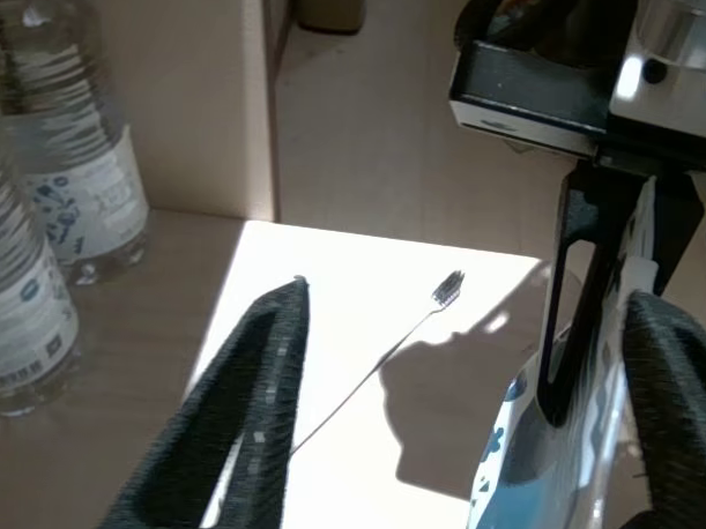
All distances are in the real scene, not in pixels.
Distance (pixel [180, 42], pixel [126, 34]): 2.6 cm
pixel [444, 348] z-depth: 39.8 cm
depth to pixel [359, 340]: 39.9 cm
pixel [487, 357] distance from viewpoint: 39.5 cm
